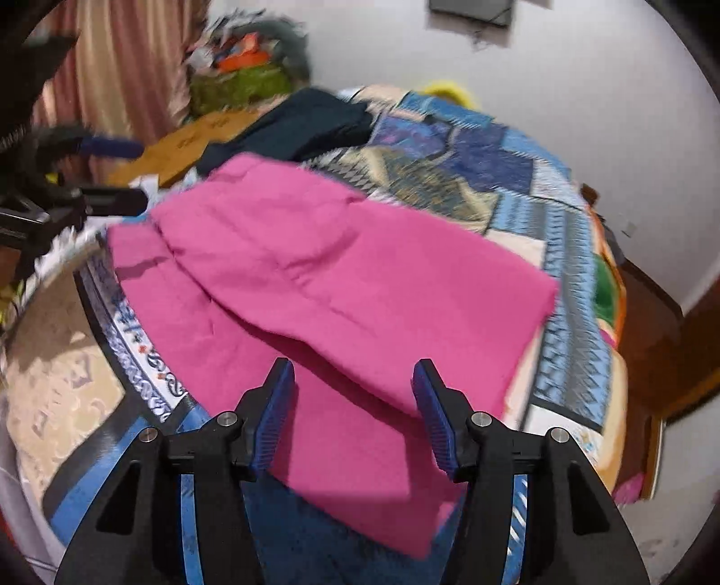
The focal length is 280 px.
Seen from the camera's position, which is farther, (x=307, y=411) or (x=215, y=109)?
(x=215, y=109)

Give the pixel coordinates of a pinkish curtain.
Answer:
(112, 68)

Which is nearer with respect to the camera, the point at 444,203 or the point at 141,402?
the point at 141,402

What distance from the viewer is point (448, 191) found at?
1.334 ft

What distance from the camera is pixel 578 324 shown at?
0.213 m

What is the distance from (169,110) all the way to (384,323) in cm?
197.6

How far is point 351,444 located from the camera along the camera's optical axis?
0.114 m

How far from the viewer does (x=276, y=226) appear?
0.614ft

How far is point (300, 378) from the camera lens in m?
0.129

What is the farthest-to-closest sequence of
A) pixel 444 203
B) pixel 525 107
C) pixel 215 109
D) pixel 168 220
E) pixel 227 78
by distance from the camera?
pixel 215 109 → pixel 227 78 → pixel 525 107 → pixel 444 203 → pixel 168 220

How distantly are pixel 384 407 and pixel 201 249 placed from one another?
0.143 meters

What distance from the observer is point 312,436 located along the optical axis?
114 millimetres

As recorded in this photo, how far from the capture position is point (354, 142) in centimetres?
47.0

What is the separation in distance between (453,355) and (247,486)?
13.2cm

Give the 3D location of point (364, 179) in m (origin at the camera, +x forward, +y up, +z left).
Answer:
(0.361, 0.164, -0.018)

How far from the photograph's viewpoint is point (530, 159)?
0.458m

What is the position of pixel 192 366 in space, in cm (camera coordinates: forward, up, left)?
(11.8, -3.3, 7.8)

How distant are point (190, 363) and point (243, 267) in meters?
0.065
